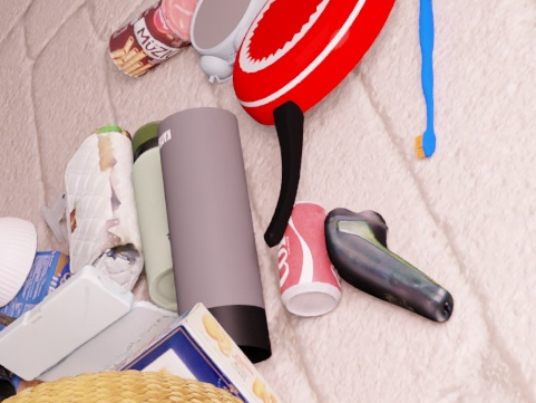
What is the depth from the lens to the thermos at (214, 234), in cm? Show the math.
Edges: (217, 107), (251, 360)
Actual span parallel to the image plane ≈ 24.6 cm
Span in the image = √((251 − 217)² + (360 − 107)²) = 255 px
Focal length ≈ 1020 px
Distance from the camera = focal length × actual span / span in the image = 1020 × 24.6 / 255 = 98.4 cm
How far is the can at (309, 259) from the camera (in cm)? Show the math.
Edges: (298, 202), (319, 316)
Actual span parallel to the image plane ≈ 10.5 cm
Span in the image = √((319 − 298)² + (316 − 202)²) = 116 px
Distance from the camera = focal length × actual span / span in the image = 1020 × 10.5 / 116 = 92.3 cm
